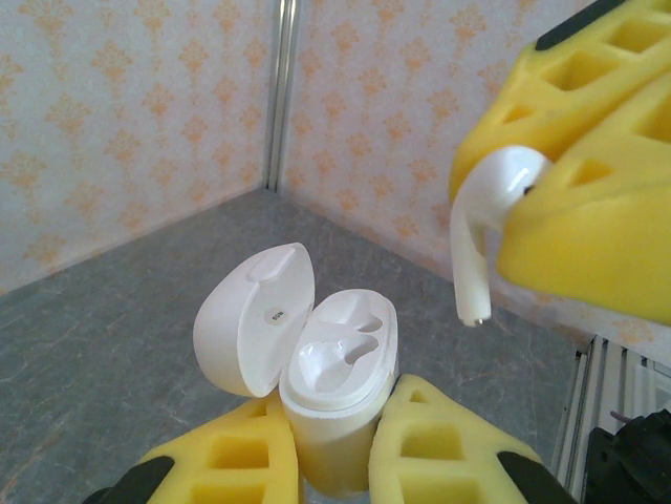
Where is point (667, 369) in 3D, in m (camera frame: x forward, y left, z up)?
(0.661, -0.545, -0.188)

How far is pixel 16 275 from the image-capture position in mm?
584

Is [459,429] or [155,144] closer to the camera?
[459,429]

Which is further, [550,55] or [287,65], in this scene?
[287,65]

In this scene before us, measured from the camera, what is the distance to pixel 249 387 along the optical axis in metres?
0.075

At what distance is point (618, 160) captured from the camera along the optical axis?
59 millimetres

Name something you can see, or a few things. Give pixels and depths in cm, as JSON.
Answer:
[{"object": "metal post", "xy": [282, 95], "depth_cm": 85.1}, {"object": "white stemmed earbud", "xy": [484, 221], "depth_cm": 7.2}, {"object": "white charging case", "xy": [337, 370], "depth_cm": 8.2}]

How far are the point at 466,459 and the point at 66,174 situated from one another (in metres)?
0.675

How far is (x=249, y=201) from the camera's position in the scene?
2.918 ft

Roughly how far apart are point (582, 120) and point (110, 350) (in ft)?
1.890

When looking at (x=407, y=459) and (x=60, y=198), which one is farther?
(x=60, y=198)

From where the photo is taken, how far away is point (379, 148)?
804 mm

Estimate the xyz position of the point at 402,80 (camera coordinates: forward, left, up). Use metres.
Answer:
(0.724, -0.126, 0.304)

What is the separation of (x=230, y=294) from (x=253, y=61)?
2.657 feet

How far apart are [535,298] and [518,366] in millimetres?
179

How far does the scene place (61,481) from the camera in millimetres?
393

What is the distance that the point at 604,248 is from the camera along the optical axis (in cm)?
6.3

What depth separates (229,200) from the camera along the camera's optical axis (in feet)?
2.887
